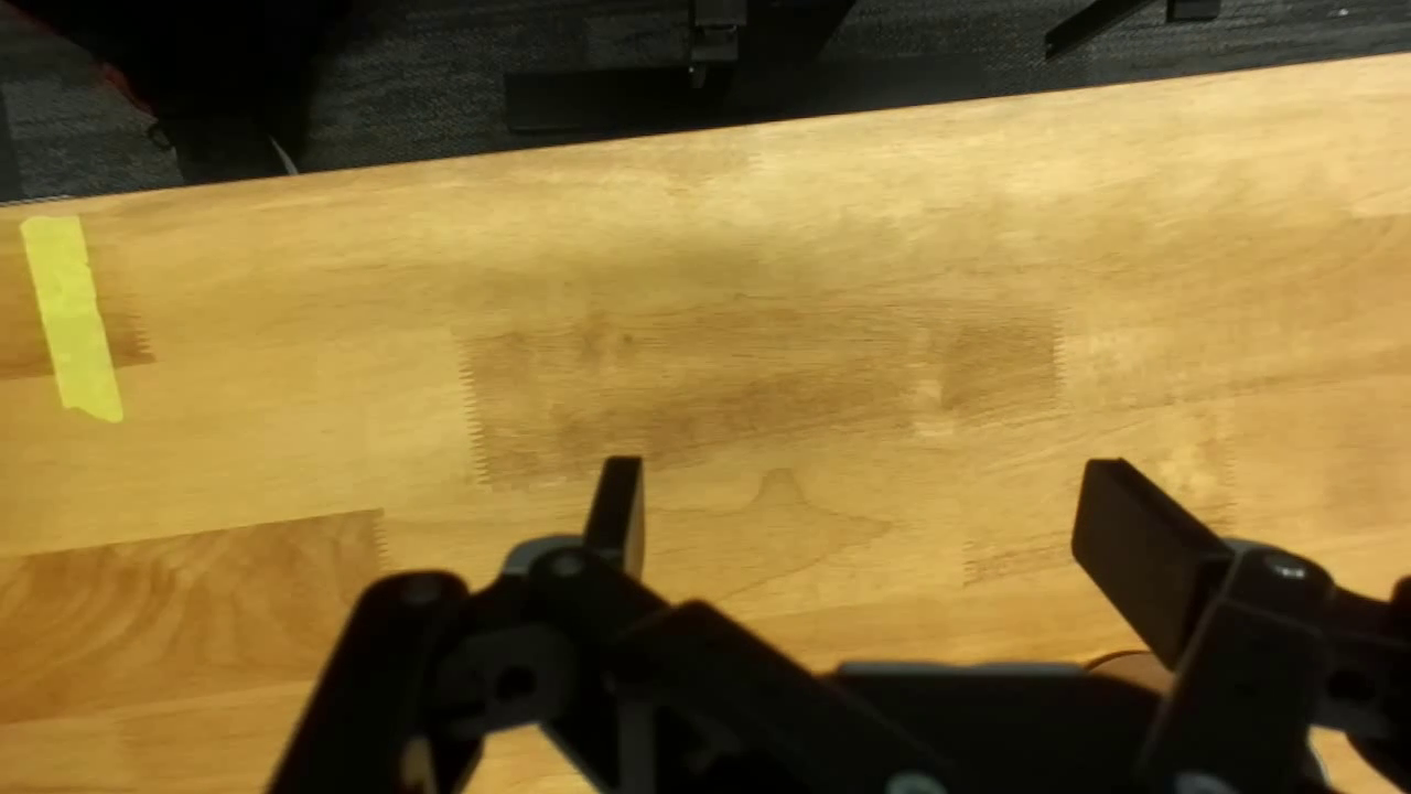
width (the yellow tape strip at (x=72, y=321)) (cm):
2.5
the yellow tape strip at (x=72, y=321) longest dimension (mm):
88
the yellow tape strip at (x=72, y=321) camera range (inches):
13.8
